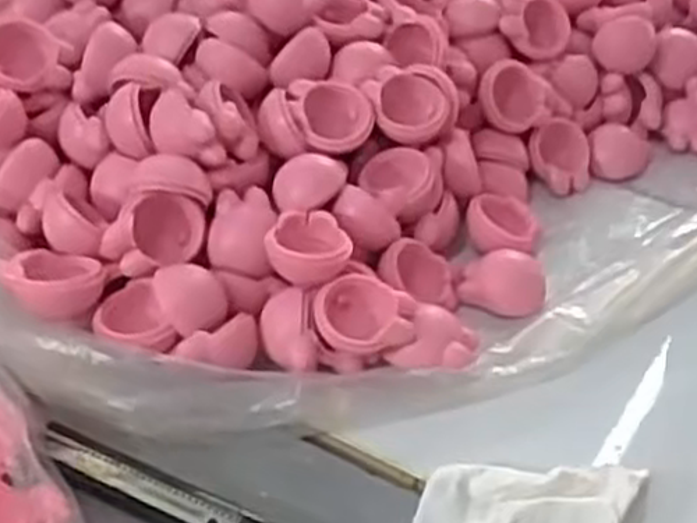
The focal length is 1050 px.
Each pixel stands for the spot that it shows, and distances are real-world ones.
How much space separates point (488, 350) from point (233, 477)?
9.7cm

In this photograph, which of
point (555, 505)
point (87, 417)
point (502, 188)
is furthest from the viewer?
point (502, 188)

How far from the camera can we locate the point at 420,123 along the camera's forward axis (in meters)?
0.42

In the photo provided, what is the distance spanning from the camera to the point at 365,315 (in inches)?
14.51

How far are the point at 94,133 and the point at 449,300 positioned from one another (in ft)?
0.47

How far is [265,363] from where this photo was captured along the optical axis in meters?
0.37

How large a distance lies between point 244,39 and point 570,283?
0.526 ft

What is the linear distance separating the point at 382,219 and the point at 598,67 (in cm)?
15.5

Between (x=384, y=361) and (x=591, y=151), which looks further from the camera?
(x=591, y=151)

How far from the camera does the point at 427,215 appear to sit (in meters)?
0.40

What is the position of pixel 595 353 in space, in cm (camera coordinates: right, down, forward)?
(8.9, 3.3, 37.2)

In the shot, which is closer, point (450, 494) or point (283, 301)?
point (450, 494)

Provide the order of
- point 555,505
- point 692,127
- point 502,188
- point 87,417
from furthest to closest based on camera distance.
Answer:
point 692,127 > point 502,188 > point 87,417 > point 555,505

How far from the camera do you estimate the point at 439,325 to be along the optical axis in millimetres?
368

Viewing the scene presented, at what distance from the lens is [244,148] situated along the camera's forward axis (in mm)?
389

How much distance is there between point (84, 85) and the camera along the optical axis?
16.19 inches

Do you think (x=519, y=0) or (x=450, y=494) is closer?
(x=450, y=494)

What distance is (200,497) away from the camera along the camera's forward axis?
330 mm

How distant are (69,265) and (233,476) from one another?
3.68 inches

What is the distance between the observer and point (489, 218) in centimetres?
40.8

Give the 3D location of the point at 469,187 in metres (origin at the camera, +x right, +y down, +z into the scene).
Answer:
(0.048, -0.030, 0.420)

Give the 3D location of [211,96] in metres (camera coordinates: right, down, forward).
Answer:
(-0.049, -0.059, 0.388)

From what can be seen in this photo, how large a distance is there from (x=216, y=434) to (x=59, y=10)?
205mm
